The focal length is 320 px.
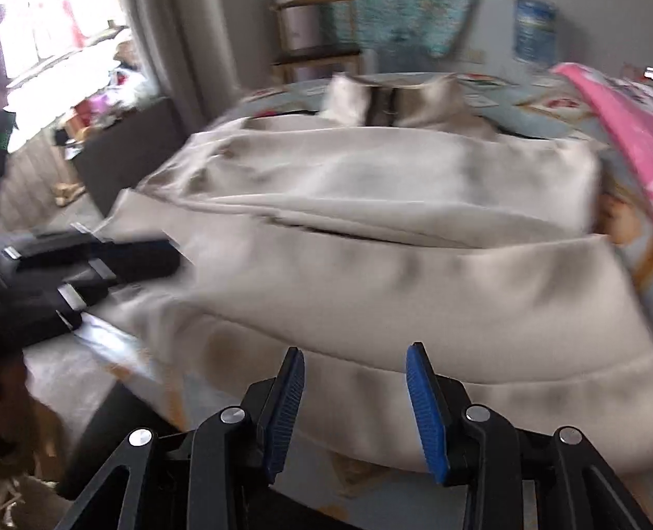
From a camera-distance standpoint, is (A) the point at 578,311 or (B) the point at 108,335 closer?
(A) the point at 578,311

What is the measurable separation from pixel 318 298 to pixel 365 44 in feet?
6.601

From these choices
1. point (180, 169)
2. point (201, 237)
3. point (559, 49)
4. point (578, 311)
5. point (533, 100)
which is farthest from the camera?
point (559, 49)

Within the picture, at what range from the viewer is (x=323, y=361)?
0.153 metres

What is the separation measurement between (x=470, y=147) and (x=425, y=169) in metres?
0.060

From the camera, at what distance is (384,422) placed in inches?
5.02

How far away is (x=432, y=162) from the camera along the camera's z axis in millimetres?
266

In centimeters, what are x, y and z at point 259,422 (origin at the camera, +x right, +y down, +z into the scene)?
(-1.8, 4.1, 7.6)

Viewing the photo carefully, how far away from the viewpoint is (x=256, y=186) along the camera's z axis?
0.294 metres

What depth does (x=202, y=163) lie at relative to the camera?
33.1 cm

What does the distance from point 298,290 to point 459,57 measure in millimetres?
2010

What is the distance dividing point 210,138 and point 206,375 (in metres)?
0.360

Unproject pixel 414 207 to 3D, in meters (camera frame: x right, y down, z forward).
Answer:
(0.058, -0.039, 0.206)

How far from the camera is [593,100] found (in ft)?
1.234

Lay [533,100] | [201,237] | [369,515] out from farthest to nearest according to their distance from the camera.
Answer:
[533,100] → [201,237] → [369,515]

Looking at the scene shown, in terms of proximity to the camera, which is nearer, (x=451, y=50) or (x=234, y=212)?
(x=234, y=212)

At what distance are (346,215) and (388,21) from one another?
195.4 centimetres

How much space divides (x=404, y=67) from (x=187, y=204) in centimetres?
179.1

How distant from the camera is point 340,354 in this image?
158 millimetres

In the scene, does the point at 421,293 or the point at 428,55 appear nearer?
the point at 421,293

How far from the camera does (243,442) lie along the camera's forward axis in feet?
0.231

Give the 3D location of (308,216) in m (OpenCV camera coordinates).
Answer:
(-0.013, -0.035, 0.228)

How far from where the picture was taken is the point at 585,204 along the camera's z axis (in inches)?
7.37
